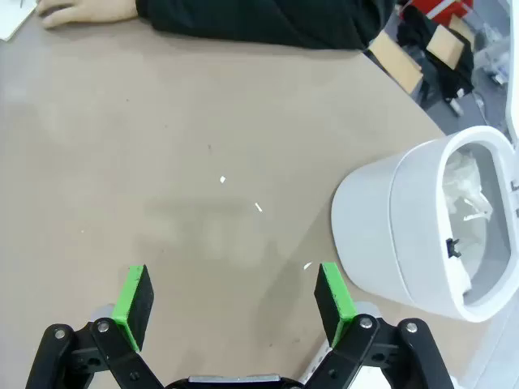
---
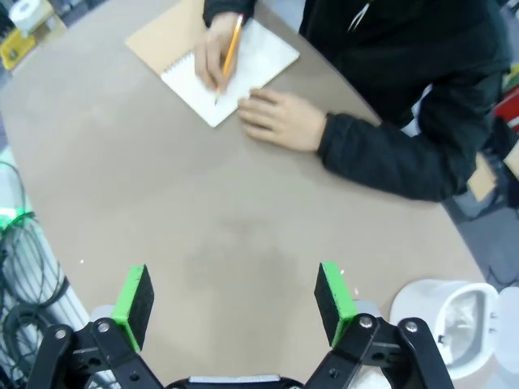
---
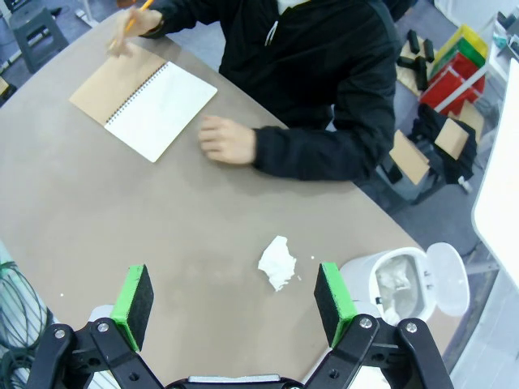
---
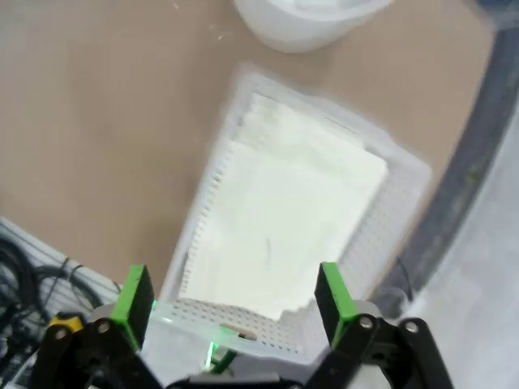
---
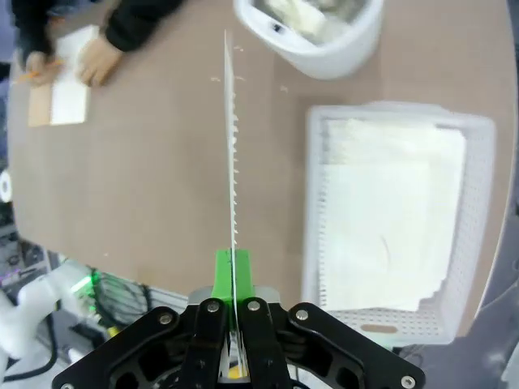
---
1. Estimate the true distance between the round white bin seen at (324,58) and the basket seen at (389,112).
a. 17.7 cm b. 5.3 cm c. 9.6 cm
c. 9.6 cm
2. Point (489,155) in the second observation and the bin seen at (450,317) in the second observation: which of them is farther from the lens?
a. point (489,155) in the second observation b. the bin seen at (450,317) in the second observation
a. point (489,155) in the second observation
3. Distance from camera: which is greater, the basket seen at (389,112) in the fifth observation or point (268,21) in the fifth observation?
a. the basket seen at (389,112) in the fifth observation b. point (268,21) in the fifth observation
a. the basket seen at (389,112) in the fifth observation
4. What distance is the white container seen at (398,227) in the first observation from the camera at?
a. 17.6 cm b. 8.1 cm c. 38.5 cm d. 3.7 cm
a. 17.6 cm
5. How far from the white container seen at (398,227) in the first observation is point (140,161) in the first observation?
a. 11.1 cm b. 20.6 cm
b. 20.6 cm
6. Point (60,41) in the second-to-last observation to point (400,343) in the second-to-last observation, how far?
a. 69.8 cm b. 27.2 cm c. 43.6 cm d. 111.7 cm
c. 43.6 cm
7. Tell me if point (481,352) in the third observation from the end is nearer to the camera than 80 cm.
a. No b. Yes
a. No
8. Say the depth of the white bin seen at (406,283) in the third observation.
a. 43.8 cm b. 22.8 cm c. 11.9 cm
a. 43.8 cm
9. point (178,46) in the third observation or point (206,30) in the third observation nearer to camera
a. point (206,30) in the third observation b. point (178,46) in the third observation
b. point (178,46) in the third observation
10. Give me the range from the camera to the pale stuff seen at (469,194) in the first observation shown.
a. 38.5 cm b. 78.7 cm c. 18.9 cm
c. 18.9 cm
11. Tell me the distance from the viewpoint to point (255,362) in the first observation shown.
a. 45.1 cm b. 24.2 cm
b. 24.2 cm
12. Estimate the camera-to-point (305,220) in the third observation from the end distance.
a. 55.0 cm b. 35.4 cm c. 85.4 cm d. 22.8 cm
a. 55.0 cm
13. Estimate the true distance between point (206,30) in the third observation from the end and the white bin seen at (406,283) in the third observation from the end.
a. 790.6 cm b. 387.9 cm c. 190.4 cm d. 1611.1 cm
c. 190.4 cm
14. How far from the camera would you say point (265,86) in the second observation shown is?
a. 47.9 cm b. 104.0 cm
a. 47.9 cm
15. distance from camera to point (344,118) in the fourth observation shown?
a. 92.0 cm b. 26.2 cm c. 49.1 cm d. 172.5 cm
b. 26.2 cm
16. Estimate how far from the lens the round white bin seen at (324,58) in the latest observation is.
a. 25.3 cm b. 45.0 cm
a. 25.3 cm
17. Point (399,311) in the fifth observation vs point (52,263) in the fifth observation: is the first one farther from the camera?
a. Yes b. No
b. No
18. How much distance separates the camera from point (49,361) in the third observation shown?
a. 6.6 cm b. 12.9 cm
a. 6.6 cm
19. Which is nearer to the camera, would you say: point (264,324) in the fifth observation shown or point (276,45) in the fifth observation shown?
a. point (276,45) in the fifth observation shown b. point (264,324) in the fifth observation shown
b. point (264,324) in the fifth observation shown
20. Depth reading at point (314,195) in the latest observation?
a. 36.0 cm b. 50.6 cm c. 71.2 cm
a. 36.0 cm
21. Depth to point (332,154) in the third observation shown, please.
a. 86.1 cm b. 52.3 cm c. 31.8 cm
b. 52.3 cm
